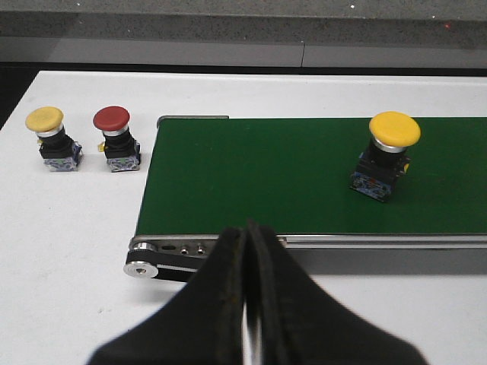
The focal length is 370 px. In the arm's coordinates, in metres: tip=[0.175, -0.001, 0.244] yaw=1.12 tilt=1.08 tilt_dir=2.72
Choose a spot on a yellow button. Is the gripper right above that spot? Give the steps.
Yellow button: at (394, 128)
Going straight down, the gripper lands: below the image
Gap right in the image ~ 0.120 m
Gap up in the image ~ 0.176 m
Image right, in the arm's axes = (cos(yaw), sin(yaw)) = (cos(1.12), sin(1.12)) = (0.436, 0.900)
Image up, in the arm's axes = (-sin(yaw), cos(yaw)) = (-0.900, 0.436)
Move = gap right * image right + gap up * image up = 0.120 * (0.436, 0.900) + 0.176 * (-0.900, 0.436) = (-0.106, 0.185) m
Goal = tip + move = (0.175, -0.001) + (-0.106, 0.185) = (0.069, 0.184) m
Length of the move = sqrt((-0.106)**2 + 0.185**2) = 0.213 m
Lined up (within 0.02 m)? 0.213 >= 0.02, so no
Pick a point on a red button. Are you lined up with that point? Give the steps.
Red button: at (112, 118)
Going straight down, the gripper lands: below the image
Gap right in the image ~ -0.147 m
Gap up in the image ~ 0.255 m
Image right, in the arm's axes = (cos(yaw), sin(yaw)) = (cos(1.12), sin(1.12)) = (0.436, 0.900)
Image up, in the arm's axes = (-sin(yaw), cos(yaw)) = (-0.900, 0.436)
Move = gap right * image right + gap up * image up = -0.147 * (0.436, 0.900) + 0.255 * (-0.900, 0.436) = (-0.294, -0.021) m
Goal = tip + move = (0.175, -0.001) + (-0.294, -0.021) = (-0.119, -0.022) m
Length of the move = sqrt((-0.294)**2 + (-0.021)**2) = 0.295 m
Lined up (within 0.02 m)? 0.295 >= 0.02, so no
